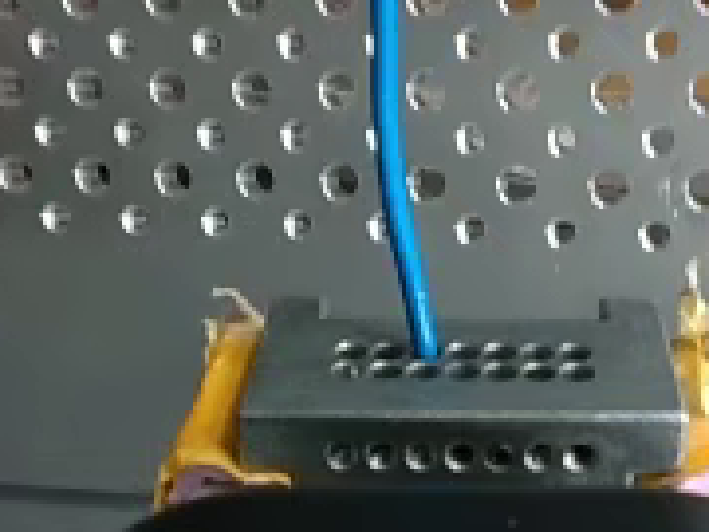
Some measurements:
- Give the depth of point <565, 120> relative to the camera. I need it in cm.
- ~24.5 cm
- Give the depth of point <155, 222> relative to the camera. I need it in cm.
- ~27.8 cm
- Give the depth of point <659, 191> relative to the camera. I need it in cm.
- ~24.2 cm
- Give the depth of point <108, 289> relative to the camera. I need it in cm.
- ~28.4 cm
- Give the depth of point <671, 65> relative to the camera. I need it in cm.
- ~23.7 cm
